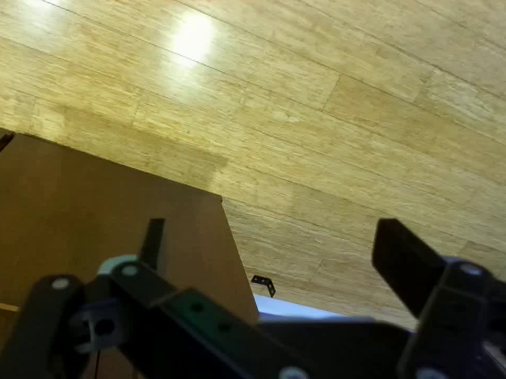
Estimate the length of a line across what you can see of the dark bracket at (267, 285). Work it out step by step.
True size ≈ 12.4 cm
Edges: (254, 275), (275, 291)
Size in the image = √((275 − 254)² + (291 − 275)²) = 26 px
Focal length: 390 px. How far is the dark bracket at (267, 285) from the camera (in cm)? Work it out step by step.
Depth = focal length × true size ÷ size in the image = 390 × 12.4 ÷ 26 = 186.0 cm
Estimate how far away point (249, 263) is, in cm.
166.5
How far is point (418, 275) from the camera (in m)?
0.130
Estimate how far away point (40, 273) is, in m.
0.743
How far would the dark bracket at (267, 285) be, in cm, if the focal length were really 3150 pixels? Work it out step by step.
Depth = focal length × true size ÷ size in the image = 3150 × 12.4 ÷ 26 = 1502.3 cm
